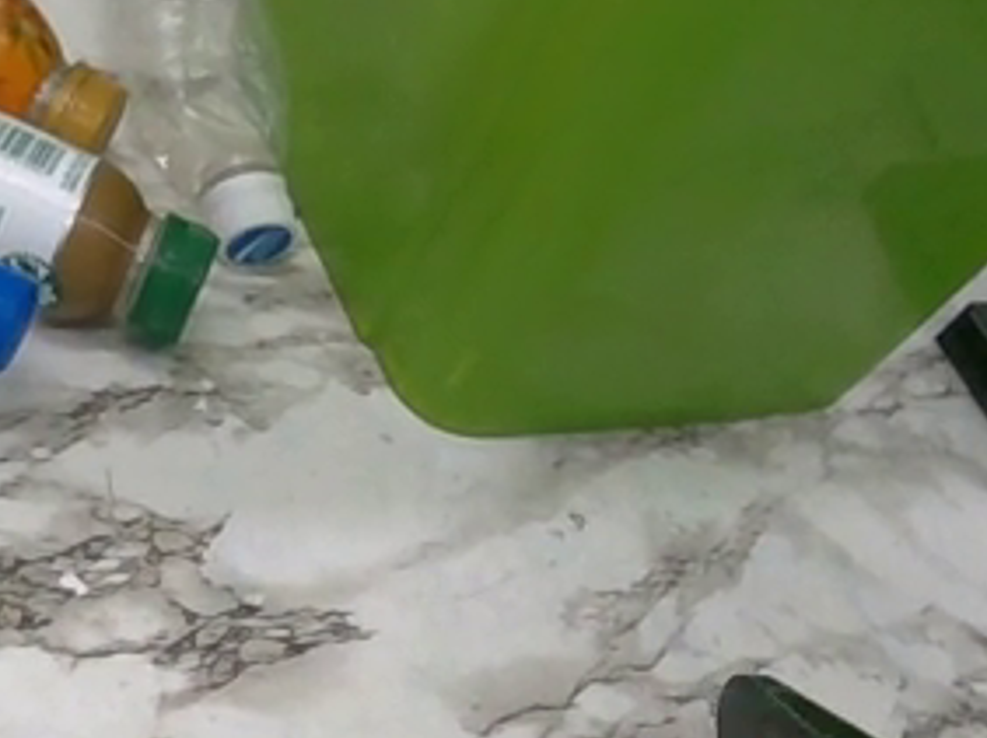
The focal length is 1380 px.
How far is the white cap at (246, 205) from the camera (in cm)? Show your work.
Physical size ≈ 3.4 cm
Opposite edges: (236, 169), (262, 263)
Size in the image = √((262 - 236)² + (263 - 169)²) = 98 px
Distance = focal length · physical size / size in the image = 1380 · 3.4 / 98 = 47.9 cm
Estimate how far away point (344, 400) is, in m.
0.481
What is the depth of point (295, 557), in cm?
43.4
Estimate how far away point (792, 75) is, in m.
0.374
